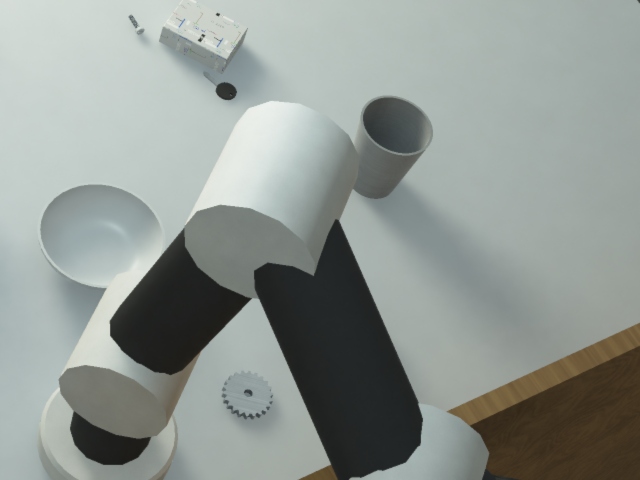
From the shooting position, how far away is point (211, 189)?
3.741ft

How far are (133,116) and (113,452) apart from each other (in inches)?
19.12

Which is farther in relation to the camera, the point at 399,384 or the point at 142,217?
the point at 142,217

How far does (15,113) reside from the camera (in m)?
1.765

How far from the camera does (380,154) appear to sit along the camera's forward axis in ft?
5.766

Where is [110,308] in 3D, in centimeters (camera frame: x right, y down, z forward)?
(-19.2, 6.3, 138.6)

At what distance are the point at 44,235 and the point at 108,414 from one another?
12.92 inches

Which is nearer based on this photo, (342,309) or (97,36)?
(342,309)

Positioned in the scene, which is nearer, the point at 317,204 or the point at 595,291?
the point at 317,204

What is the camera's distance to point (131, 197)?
1.700 metres

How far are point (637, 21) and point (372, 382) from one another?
1.180 meters

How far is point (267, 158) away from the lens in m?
1.142

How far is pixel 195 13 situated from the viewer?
6.216ft

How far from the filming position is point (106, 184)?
5.559 feet

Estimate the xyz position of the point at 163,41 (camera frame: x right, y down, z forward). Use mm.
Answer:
(-195, -248, 1886)

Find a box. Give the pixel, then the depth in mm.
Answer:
[203,35], 1877 mm

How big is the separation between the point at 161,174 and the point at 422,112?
318mm

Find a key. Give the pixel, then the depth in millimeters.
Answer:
[222,88], 1871 millimeters

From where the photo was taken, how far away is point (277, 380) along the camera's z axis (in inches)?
65.15
